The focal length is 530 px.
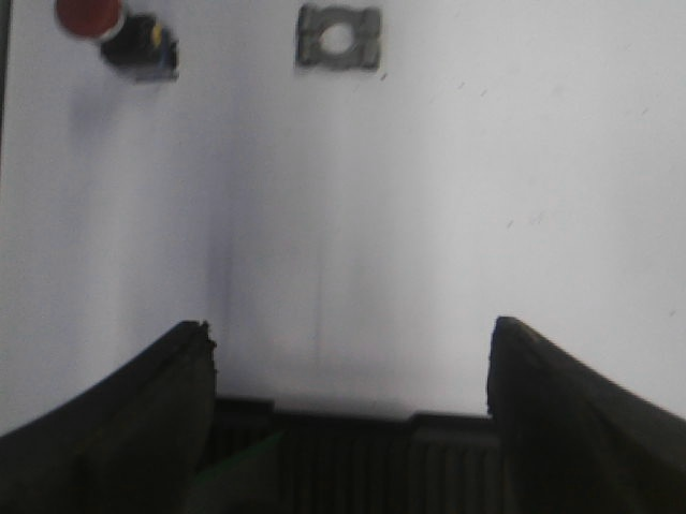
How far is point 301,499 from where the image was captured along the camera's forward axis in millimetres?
285

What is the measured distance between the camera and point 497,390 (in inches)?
4.38

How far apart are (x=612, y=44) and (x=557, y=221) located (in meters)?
0.109

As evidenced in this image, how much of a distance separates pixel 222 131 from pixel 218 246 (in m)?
0.075

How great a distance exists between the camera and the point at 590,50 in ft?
1.005

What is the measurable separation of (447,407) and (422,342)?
0.125ft

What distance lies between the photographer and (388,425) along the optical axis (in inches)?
11.82

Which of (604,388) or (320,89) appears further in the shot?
(320,89)

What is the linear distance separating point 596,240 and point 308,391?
0.188 metres

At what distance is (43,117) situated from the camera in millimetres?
364

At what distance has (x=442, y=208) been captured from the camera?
0.314 m

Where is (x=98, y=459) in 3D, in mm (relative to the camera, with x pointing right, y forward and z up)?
(-33, 72, -27)

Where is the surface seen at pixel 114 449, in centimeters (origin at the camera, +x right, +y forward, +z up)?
(-3.2, 7.6, -2.7)

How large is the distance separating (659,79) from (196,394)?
0.313 meters

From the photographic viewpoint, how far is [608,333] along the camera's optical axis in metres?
0.294

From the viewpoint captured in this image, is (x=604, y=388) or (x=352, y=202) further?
(x=352, y=202)

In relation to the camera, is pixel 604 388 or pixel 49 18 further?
pixel 49 18

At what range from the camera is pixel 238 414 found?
1.027 ft

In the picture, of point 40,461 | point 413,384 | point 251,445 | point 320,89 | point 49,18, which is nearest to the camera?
point 40,461

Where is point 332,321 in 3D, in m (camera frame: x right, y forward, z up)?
(-0.007, 0.321, -0.039)

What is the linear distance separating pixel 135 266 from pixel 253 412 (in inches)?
4.81

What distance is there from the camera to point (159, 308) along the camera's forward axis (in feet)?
1.115

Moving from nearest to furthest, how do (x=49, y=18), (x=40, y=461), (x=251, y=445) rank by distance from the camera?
(x=40, y=461)
(x=251, y=445)
(x=49, y=18)
